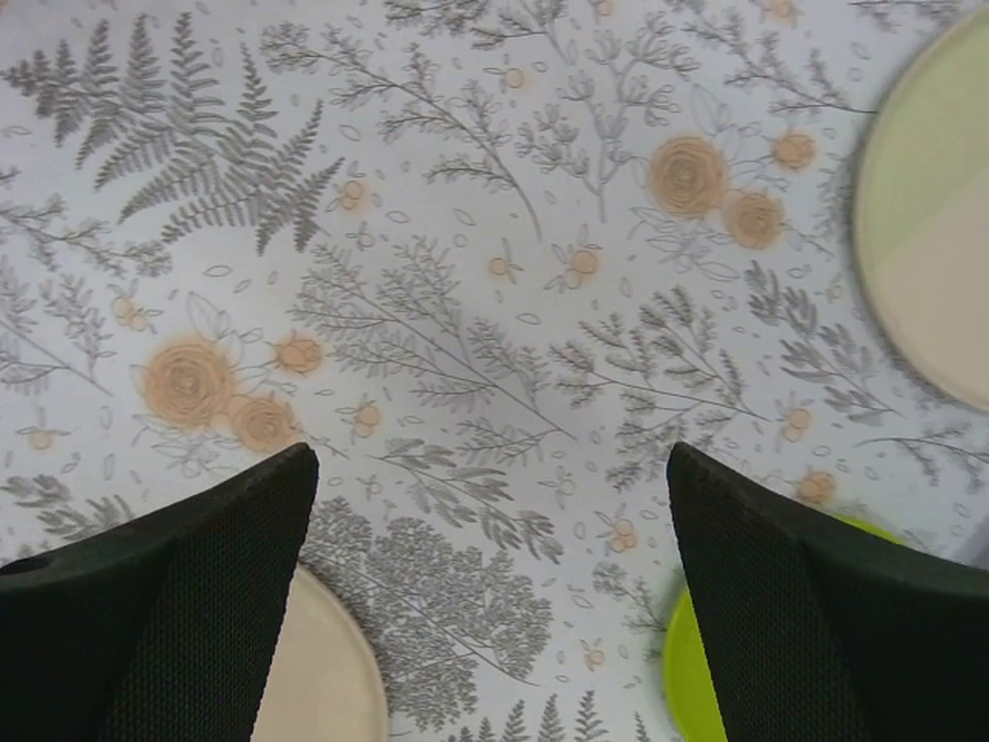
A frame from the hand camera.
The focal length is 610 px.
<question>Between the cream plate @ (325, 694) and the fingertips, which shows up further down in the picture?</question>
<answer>the cream plate @ (325, 694)</answer>
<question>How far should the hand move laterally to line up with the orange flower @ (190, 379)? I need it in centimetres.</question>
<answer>15 left</answer>
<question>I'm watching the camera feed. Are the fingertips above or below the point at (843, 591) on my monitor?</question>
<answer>above</answer>
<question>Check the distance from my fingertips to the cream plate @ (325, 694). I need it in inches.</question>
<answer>9</answer>
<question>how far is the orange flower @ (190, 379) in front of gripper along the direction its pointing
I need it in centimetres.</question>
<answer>11</answer>
